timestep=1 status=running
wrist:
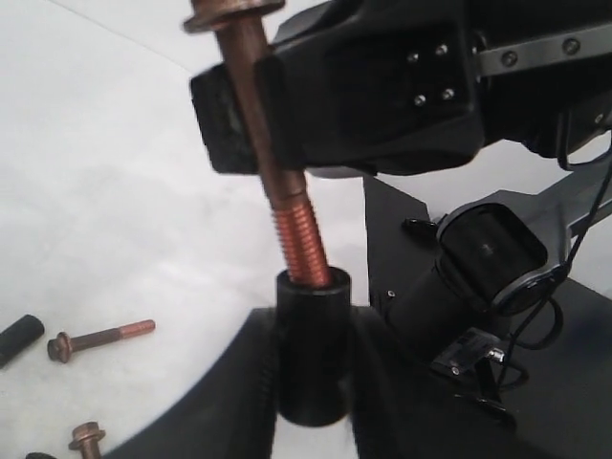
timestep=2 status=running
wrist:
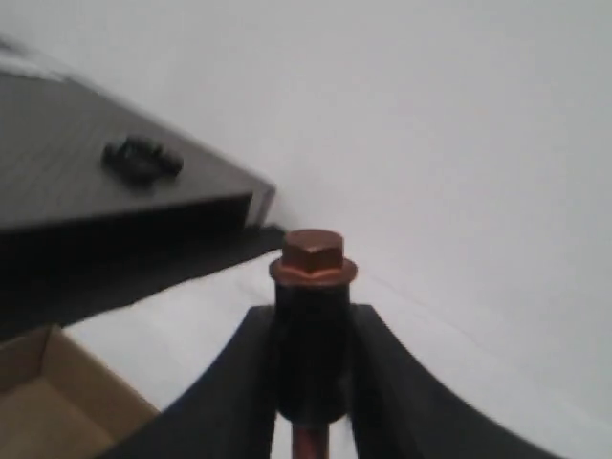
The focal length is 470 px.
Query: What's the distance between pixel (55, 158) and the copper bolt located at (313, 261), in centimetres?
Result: It's about 51.8 cm.
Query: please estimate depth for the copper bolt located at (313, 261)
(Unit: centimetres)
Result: Somewhere near 10.3 cm.
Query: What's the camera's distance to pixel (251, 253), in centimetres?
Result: Approximately 62.5 cm.
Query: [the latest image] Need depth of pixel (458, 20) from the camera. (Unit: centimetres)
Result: About 58.7 cm.
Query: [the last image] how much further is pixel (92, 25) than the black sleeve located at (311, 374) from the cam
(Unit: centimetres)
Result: About 82.3 cm.
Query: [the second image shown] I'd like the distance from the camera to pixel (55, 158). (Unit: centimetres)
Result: Looks like 53.3 cm.
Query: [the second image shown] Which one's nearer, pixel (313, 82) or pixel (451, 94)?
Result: Pixel (451, 94) is closer.
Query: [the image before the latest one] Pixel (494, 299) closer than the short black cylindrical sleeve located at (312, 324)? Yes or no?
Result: no
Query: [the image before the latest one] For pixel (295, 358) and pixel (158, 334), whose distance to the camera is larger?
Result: Pixel (158, 334) lies farther out.
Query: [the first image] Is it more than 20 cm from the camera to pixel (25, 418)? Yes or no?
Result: yes
